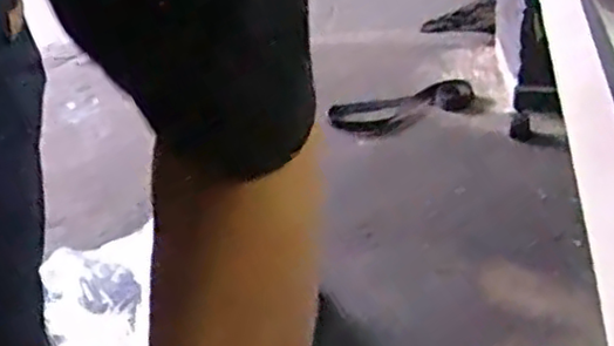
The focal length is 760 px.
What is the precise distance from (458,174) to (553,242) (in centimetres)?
43.0

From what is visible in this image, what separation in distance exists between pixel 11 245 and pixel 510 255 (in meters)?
1.24

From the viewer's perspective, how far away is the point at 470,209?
1.84 metres

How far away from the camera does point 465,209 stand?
185.0 centimetres

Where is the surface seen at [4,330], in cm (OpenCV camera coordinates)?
(-23.9, 12.5, 62.4)

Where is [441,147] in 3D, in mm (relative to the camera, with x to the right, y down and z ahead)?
(359, -69, 2010)

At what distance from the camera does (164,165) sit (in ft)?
1.12

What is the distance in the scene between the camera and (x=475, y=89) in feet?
6.90

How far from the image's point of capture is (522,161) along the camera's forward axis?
1810 mm

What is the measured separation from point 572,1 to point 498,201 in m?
0.54

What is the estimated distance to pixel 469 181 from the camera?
188.8 cm

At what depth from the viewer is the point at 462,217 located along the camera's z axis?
6.046 feet

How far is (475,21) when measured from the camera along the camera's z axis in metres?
2.72

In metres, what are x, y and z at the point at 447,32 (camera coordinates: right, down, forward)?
(0.530, -0.529, 2.848)

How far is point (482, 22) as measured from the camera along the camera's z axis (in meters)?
2.65

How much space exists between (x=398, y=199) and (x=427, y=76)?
0.99m

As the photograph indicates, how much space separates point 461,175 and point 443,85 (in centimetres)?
43.0

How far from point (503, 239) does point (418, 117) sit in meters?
0.54
